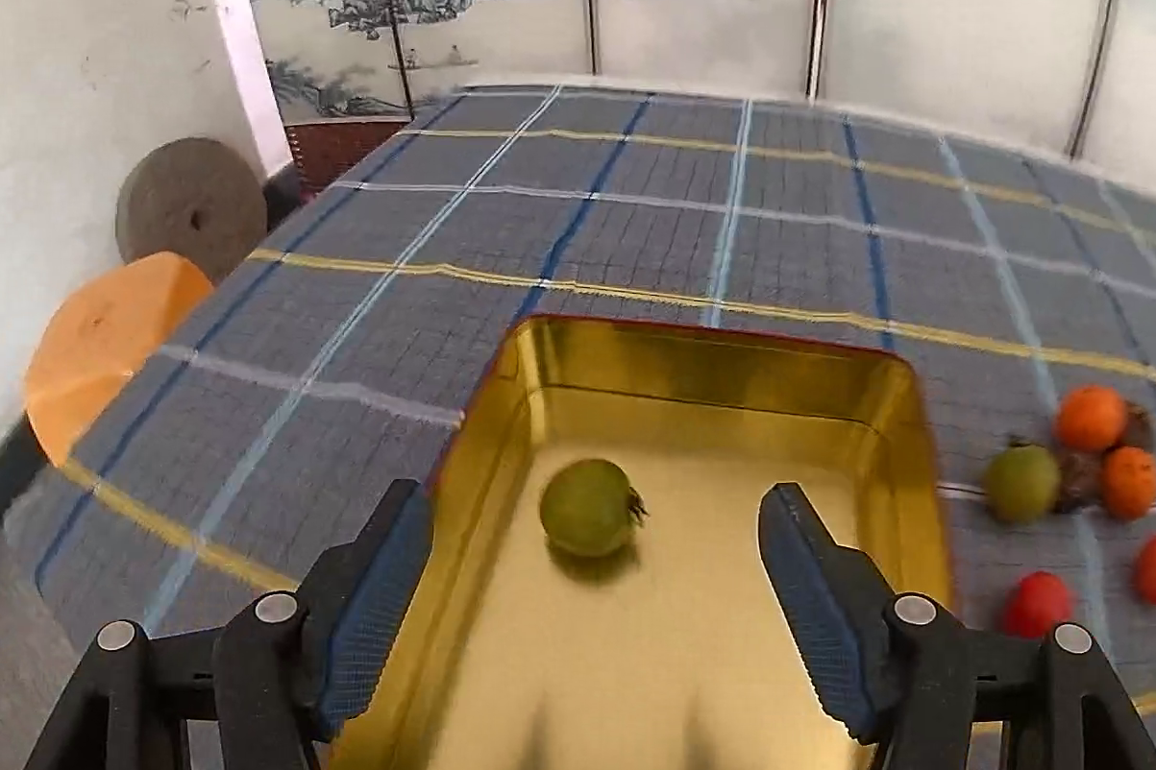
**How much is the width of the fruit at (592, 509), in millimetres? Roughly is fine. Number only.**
37

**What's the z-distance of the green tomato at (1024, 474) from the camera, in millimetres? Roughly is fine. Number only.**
196

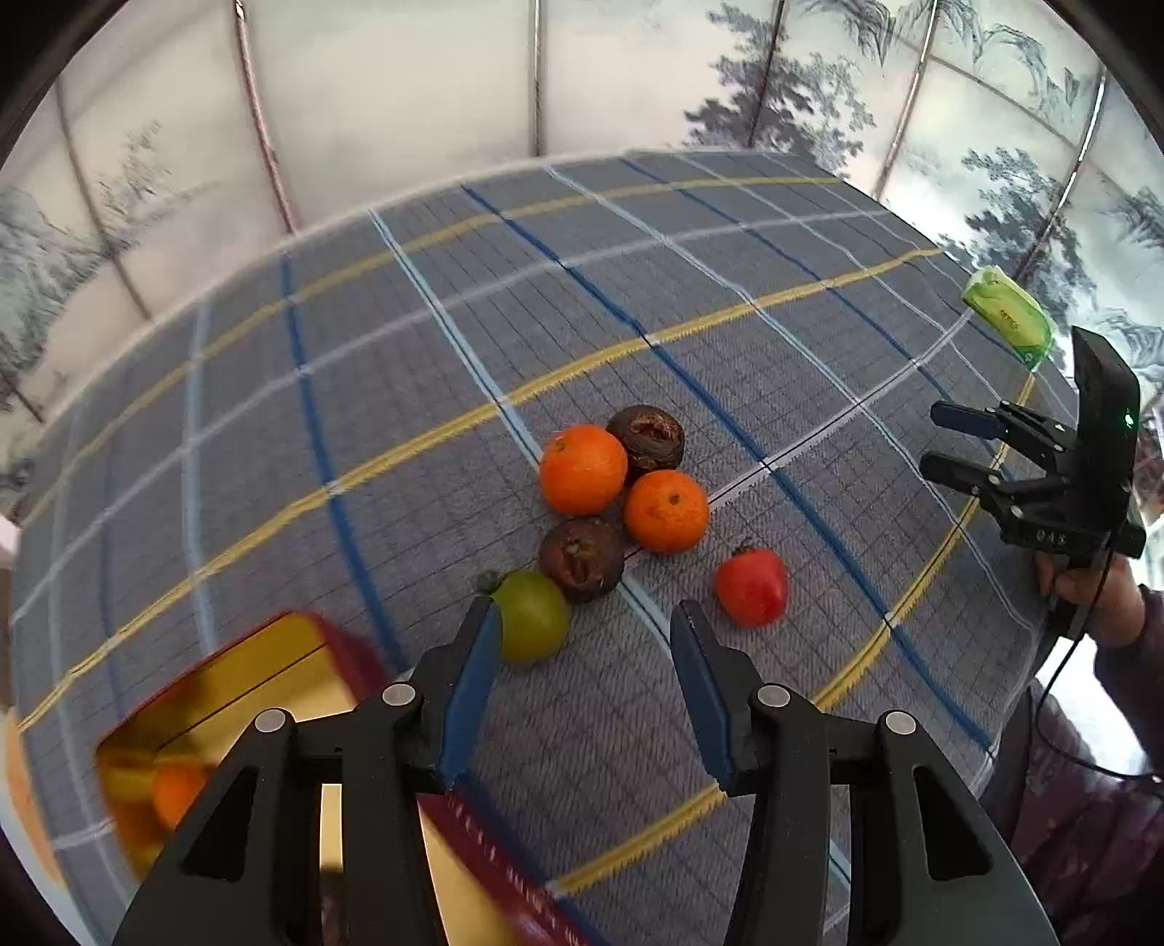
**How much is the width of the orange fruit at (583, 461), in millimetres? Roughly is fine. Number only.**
37

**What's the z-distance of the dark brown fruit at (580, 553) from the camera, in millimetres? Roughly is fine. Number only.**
178

